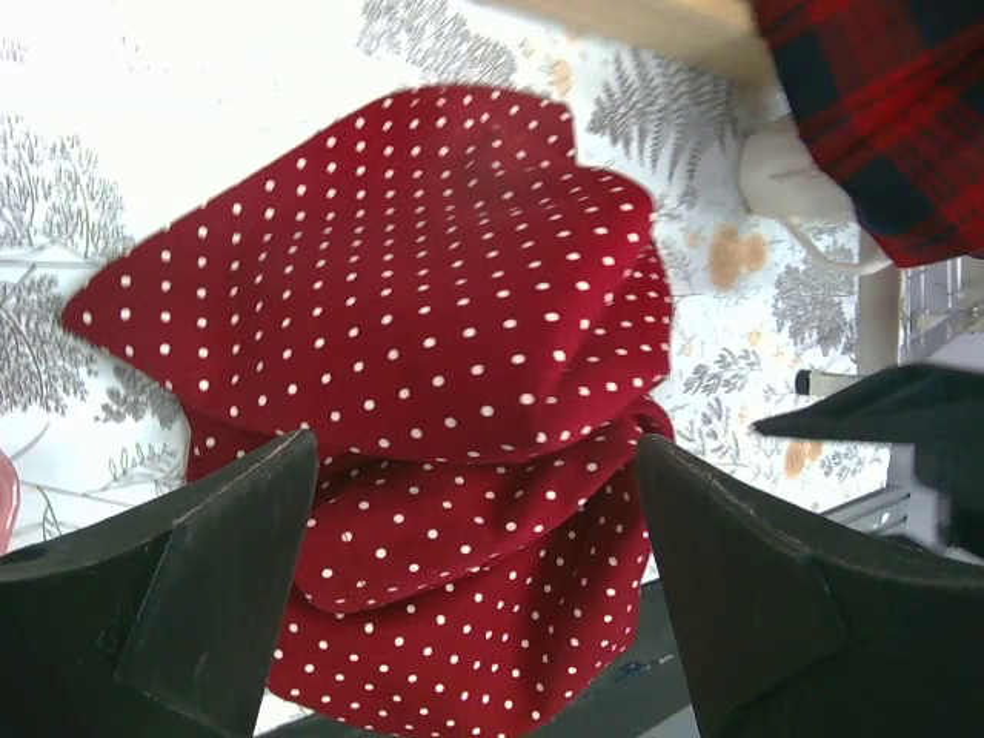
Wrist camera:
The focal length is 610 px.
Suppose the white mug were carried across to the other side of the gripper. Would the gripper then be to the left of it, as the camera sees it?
no
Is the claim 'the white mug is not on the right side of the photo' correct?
no
